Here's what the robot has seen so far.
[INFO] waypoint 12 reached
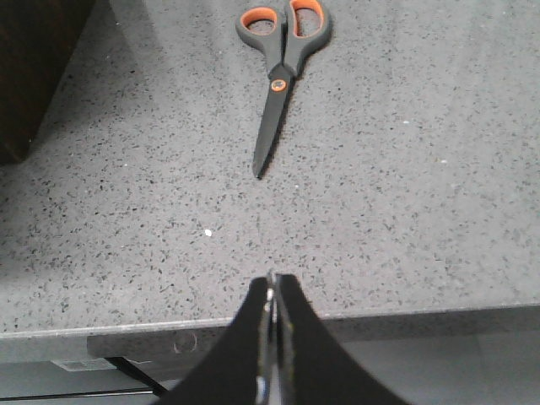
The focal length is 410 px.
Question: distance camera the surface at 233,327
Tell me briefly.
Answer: 0.086 m from the camera.

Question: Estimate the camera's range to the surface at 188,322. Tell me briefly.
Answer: About 0.205 m from the camera.

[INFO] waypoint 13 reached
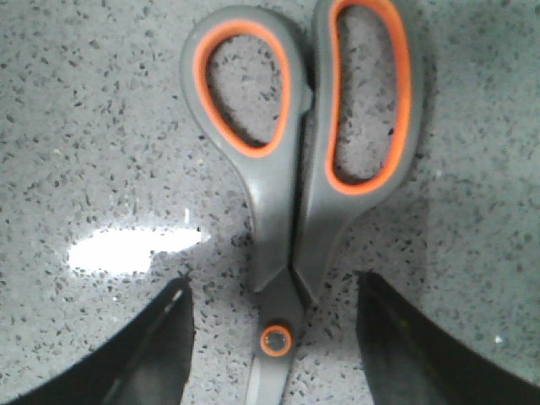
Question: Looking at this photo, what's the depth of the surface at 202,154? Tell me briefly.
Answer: About 0.144 m from the camera.

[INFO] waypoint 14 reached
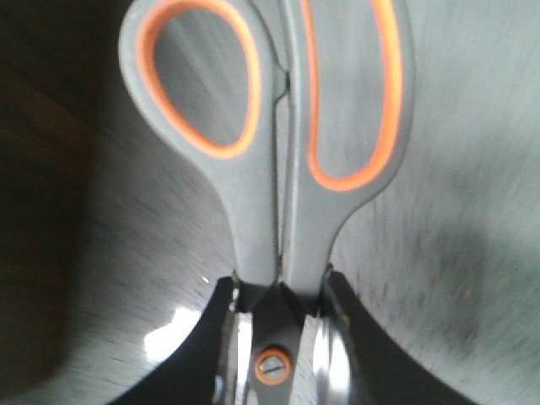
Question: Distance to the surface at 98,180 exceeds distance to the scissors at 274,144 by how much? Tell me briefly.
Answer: Looks like 0.157 m.

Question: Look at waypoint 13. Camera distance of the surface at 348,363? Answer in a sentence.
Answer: I'd estimate 0.148 m.

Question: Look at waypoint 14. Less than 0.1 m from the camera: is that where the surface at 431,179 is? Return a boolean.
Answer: false

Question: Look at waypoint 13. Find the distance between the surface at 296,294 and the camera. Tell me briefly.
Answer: Around 0.138 m.

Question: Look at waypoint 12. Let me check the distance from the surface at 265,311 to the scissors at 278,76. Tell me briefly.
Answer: roughly 0.238 m

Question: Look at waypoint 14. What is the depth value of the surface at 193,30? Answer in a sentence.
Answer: It's about 0.279 m away.

